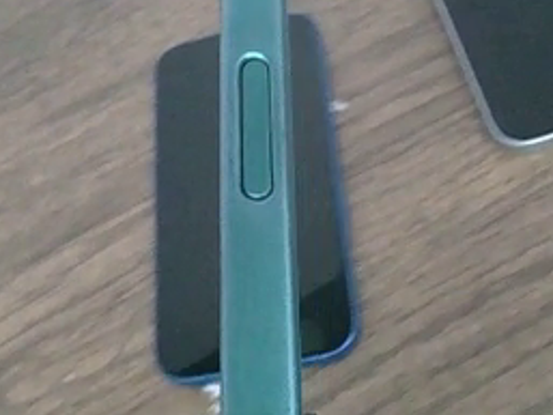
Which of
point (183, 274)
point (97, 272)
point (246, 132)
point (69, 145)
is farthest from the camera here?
point (69, 145)

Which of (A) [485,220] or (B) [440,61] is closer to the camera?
(A) [485,220]

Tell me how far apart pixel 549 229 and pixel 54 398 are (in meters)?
0.180

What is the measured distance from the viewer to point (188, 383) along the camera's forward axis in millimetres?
285

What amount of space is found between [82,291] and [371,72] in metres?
0.140

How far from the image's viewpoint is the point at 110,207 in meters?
0.335

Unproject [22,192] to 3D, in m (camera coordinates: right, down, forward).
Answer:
(-0.107, -0.007, 0.353)

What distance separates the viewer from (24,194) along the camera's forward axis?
352mm

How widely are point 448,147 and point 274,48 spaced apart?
217 millimetres

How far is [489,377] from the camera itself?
26.0cm

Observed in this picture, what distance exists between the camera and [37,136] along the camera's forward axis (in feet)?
1.202

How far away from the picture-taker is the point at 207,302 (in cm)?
29.2

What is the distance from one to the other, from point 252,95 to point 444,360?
192mm

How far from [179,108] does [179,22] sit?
59mm

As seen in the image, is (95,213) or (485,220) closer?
(485,220)

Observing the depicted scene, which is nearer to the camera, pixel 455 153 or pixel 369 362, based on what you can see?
pixel 369 362

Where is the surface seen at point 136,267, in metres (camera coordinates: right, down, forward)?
(-0.053, 0.022, 0.317)

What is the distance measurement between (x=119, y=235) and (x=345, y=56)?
0.114 metres

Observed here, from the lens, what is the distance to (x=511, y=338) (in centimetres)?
26.3

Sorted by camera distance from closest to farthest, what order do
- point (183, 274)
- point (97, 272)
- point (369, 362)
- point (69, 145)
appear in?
1. point (369, 362)
2. point (183, 274)
3. point (97, 272)
4. point (69, 145)

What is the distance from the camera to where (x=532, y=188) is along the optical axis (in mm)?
286

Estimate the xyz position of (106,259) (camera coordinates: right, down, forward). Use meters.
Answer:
(-0.065, 0.020, 0.324)

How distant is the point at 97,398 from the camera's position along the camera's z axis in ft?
0.967
